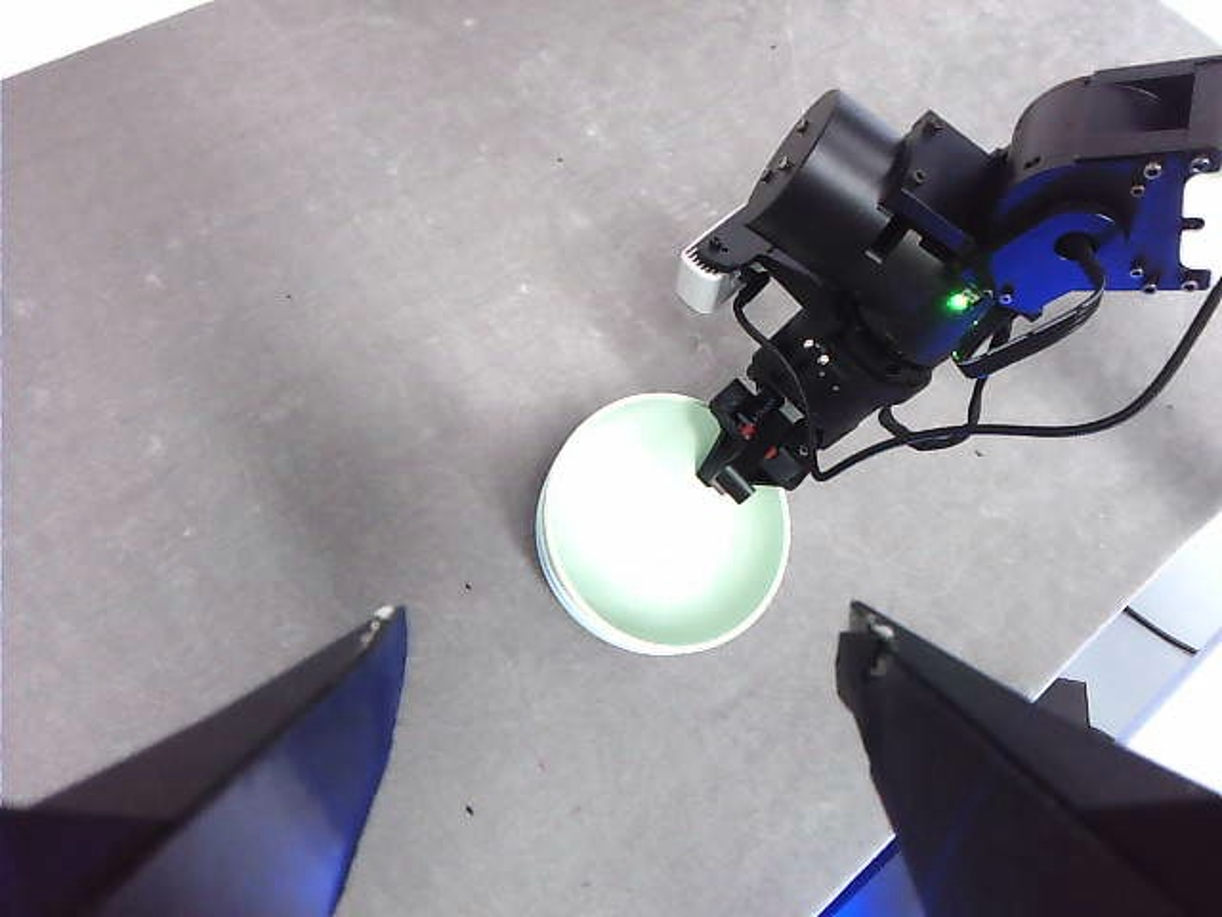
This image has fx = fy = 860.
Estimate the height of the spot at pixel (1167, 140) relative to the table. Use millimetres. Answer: about 314 mm
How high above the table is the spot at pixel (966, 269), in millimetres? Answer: about 246 mm
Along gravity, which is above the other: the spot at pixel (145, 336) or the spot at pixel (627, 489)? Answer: the spot at pixel (627, 489)
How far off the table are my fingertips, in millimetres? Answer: about 380 mm
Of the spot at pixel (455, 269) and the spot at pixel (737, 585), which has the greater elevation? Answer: the spot at pixel (737, 585)
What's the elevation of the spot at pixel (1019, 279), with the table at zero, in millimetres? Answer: about 250 mm
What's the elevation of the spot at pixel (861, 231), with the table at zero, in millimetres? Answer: about 246 mm
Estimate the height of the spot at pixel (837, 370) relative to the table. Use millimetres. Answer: about 176 mm
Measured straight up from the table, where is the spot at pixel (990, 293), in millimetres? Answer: about 239 mm
